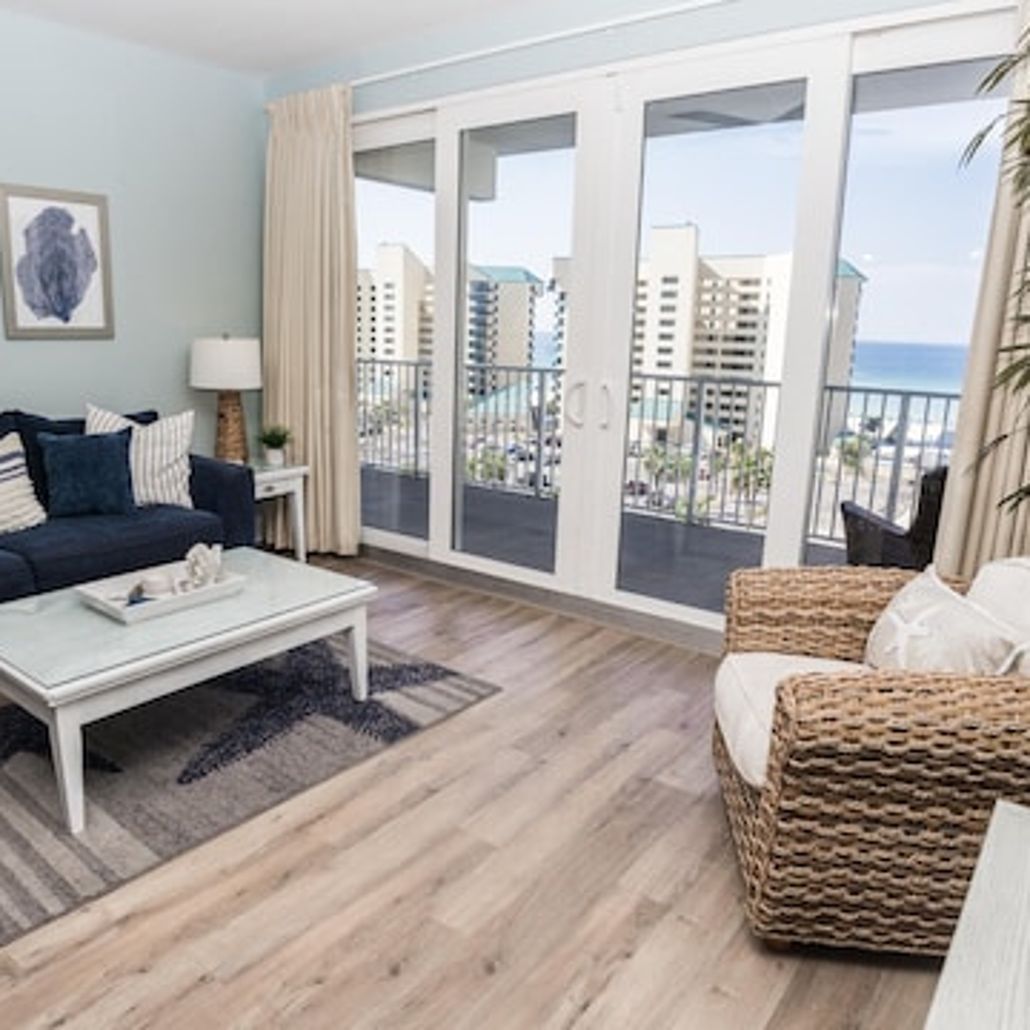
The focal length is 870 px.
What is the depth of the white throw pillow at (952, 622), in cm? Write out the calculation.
Endpoints: (865, 644), (1023, 645)
Real size ≈ 36.6 cm
Size in the image = √((1023 − 865)² + (645 − 644)²) = 158 px
Distance = focal length × real size ÷ size in the image = 870 × 36.6 ÷ 158 = 201.5 cm
